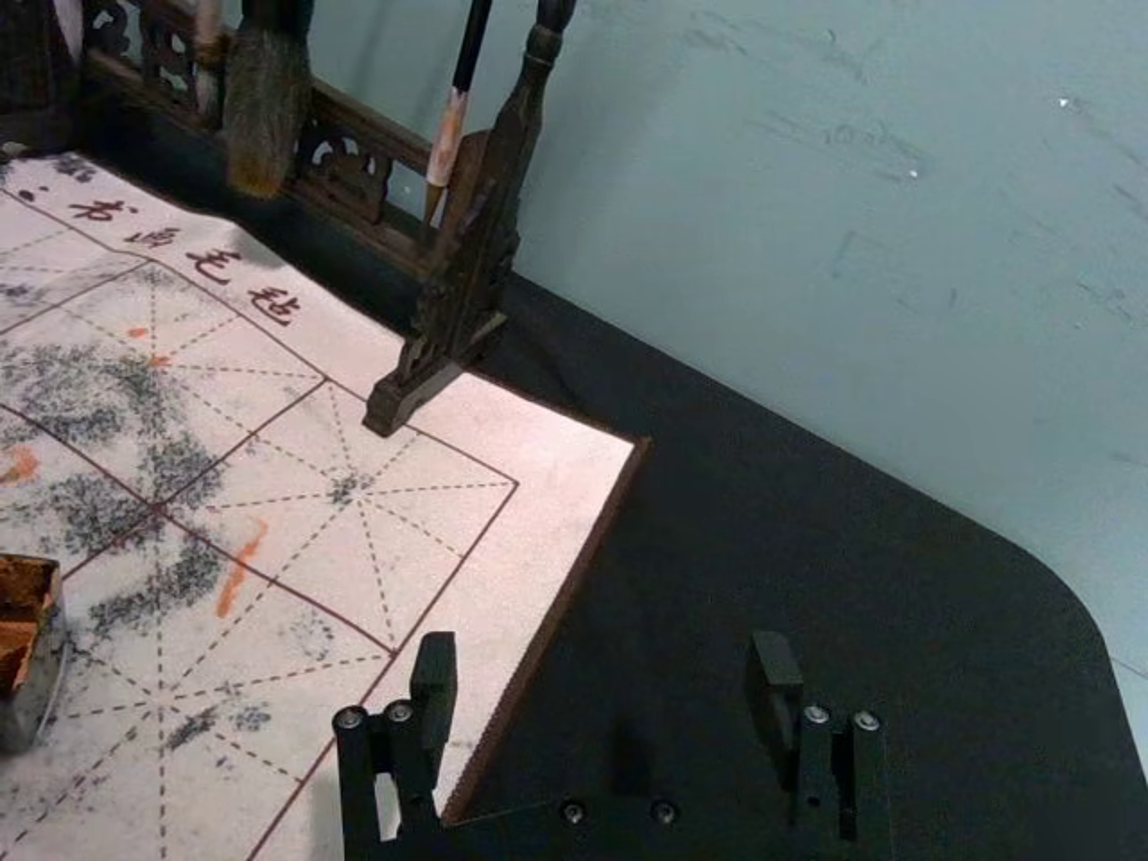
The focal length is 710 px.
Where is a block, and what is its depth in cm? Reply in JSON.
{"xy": [27, 662], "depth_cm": 16.8}
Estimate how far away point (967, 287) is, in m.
0.36
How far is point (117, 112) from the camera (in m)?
0.39
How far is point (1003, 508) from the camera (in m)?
0.41
